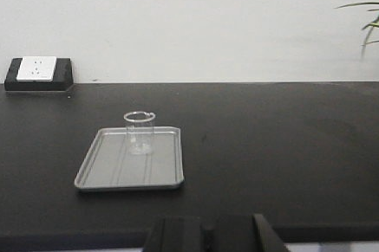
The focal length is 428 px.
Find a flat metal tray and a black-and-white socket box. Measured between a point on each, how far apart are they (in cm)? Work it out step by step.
Flat metal tray: pixel (107, 174), depth ~ 60.8 cm
Black-and-white socket box: pixel (36, 72), depth ~ 108.6 cm
Offset in the image plane ~ 35.5 cm
Depth offset = 108.6 - 60.8 = 47.8 cm
Distance = sqrt(offset in the image plane**2 + depth offset**2) = sqrt(35.5**2 + 47.8**2) = 59.5 cm
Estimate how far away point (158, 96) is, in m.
1.04
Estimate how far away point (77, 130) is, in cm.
79.9
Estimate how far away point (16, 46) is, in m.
1.13
